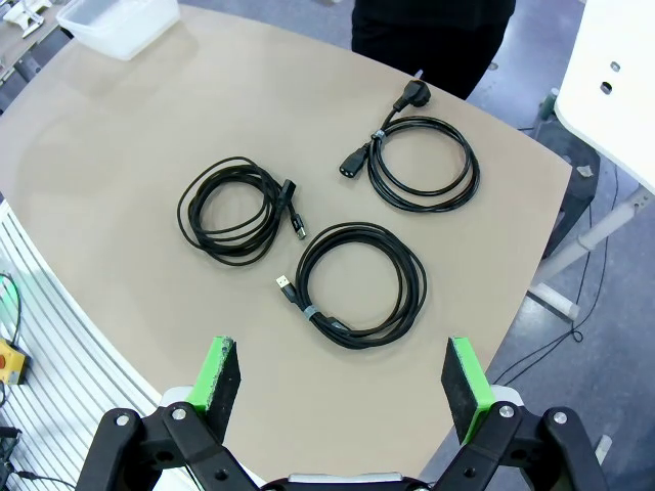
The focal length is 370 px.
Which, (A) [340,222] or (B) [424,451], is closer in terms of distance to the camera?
(B) [424,451]

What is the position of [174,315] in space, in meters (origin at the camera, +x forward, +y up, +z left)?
(0.447, -0.077, 0.199)

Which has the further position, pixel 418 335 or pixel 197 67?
pixel 197 67

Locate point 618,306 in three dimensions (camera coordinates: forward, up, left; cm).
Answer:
(119.7, -21.0, -121.1)

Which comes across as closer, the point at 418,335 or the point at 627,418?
the point at 418,335

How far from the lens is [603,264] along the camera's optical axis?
1.263 m

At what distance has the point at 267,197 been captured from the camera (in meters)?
0.474

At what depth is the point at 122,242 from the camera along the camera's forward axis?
489 millimetres

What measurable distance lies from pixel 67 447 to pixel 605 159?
2265 millimetres

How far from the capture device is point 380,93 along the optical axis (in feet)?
1.770

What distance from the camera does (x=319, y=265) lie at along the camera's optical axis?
45.7cm

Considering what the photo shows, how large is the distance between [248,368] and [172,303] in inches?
5.30

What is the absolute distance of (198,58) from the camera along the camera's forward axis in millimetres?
608

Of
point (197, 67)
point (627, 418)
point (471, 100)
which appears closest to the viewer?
point (197, 67)

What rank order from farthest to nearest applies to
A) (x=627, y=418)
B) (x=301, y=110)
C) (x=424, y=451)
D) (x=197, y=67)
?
(x=627, y=418) → (x=197, y=67) → (x=301, y=110) → (x=424, y=451)

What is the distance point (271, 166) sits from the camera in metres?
0.508

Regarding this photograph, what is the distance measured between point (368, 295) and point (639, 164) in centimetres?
54.8

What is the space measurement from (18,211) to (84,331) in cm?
27.6

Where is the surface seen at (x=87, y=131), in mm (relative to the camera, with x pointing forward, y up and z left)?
(577, 240, 463)

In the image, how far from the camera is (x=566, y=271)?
4.175ft

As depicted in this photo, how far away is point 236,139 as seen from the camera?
1.739 feet

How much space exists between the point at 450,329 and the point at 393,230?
0.143 metres

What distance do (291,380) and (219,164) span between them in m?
0.312
